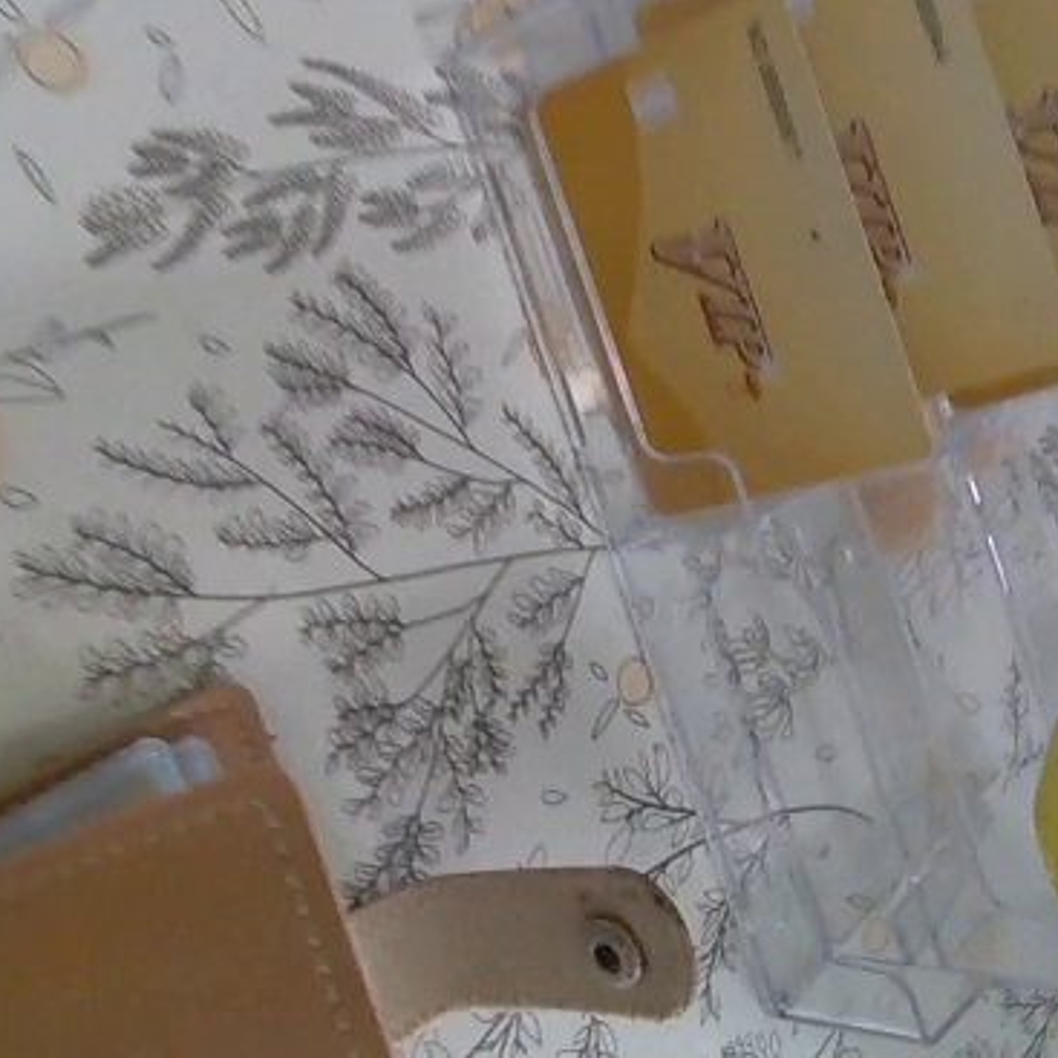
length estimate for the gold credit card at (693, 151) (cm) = 8.4
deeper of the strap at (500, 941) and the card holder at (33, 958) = strap
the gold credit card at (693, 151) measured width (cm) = 4.8
